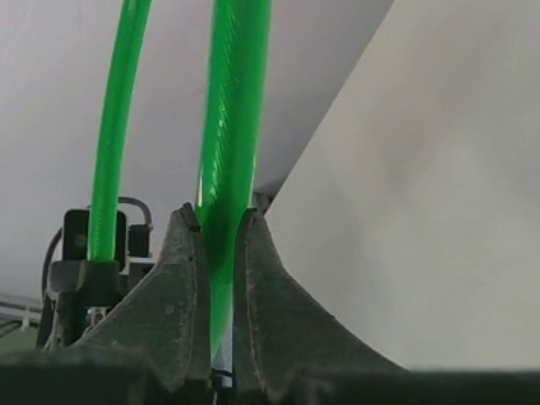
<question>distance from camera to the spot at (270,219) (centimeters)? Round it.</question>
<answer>79 cm</answer>
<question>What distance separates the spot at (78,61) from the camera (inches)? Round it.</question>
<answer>28 in</answer>
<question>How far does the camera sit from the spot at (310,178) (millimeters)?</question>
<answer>727 mm</answer>
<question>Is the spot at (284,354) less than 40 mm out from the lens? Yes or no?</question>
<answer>No</answer>
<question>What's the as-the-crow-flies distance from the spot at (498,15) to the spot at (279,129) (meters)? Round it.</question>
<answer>0.35 m</answer>
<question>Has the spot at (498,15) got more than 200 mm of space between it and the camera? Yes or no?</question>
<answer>Yes</answer>
